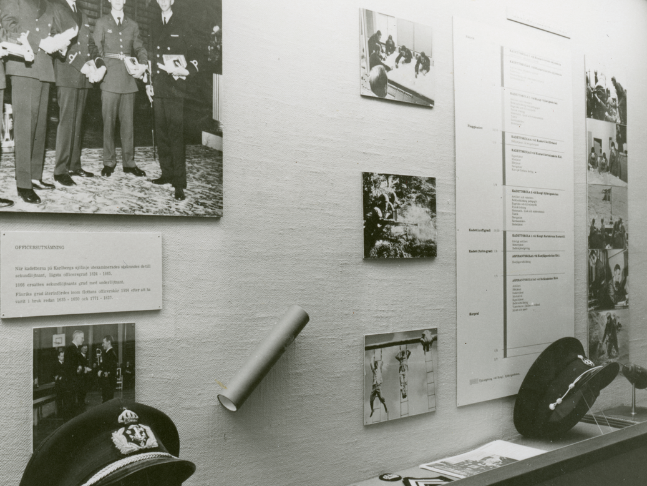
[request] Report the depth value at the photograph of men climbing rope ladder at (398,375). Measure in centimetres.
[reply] 171.2 centimetres or so.
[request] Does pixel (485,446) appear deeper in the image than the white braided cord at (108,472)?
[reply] Yes.
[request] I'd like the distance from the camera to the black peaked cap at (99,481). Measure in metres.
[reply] Looks like 1.275 metres.
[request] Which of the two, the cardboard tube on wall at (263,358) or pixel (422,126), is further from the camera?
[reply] Farther: pixel (422,126)
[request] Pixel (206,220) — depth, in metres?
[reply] Roughly 1.477 metres from the viewpoint.
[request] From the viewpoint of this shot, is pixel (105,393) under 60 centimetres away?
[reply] No.
